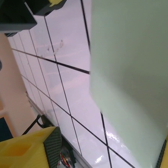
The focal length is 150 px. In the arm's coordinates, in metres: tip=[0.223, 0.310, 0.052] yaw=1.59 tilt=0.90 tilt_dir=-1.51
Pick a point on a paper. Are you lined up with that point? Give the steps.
Paper: at (147, 48)
Where the gripper would land, going straight down: (146, 105)
Gap right in the image ~ -0.005 m
Gap up in the image ~ 0.043 m
Image right, in the arm's axes = (cos(yaw), sin(yaw)) = (cos(1.59), sin(1.59)) = (-0.019, 1.000)
Image up, in the arm's axes = (-sin(yaw), cos(yaw)) = (-1.000, -0.019)
Move = gap right * image right + gap up * image up = -0.005 * (-0.019, 1.000) + 0.043 * (-1.000, -0.019) = (-0.043, -0.006) m
New position = tip + move = (0.223, 0.310) + (-0.043, -0.006) = (0.180, 0.304) m
Distance to move = sqrt((-0.043)**2 + (-0.006)**2) = 0.043 m
Lined up (within 0.02 m)? 0.043 >= 0.02, so no
